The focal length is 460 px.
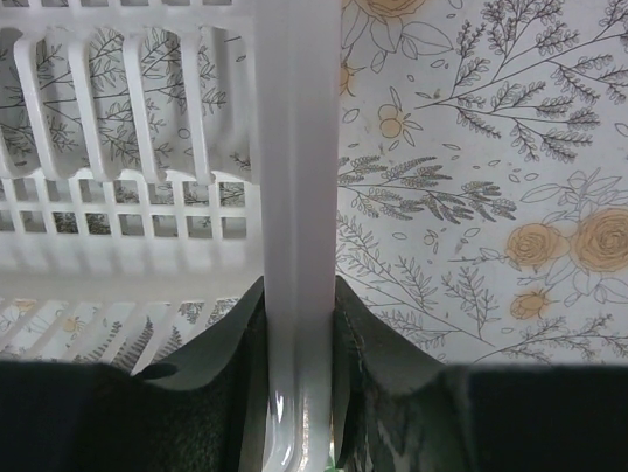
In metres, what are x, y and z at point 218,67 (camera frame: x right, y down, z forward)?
(-0.048, -0.086, 0.229)

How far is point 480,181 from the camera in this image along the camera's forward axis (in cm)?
24.6

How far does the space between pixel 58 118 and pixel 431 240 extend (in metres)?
0.217

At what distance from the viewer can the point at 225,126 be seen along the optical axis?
0.789 ft

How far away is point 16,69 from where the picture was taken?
0.763ft

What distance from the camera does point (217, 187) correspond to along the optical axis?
9.99 inches

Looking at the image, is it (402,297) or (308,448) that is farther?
(402,297)

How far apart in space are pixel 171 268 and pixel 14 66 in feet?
0.454

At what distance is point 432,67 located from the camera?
0.224 m

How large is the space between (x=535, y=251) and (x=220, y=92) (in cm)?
19.4

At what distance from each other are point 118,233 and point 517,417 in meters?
0.274

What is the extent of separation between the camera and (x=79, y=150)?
9.86 inches

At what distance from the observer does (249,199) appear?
25.6cm

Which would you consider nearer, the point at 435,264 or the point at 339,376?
the point at 339,376

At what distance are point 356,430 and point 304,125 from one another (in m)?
0.064

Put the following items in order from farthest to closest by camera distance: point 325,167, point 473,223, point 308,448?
point 473,223 → point 308,448 → point 325,167

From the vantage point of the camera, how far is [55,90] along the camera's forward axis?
0.238 m

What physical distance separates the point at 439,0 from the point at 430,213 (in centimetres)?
10.7

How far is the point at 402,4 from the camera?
0.700 ft

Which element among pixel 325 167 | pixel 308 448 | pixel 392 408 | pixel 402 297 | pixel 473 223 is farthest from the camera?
pixel 402 297

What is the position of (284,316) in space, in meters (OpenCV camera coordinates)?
(-0.008, 0.020, 0.117)

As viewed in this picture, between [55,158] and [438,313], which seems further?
[438,313]

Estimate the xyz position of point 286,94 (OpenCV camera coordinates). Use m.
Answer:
(-0.006, -0.030, 0.097)
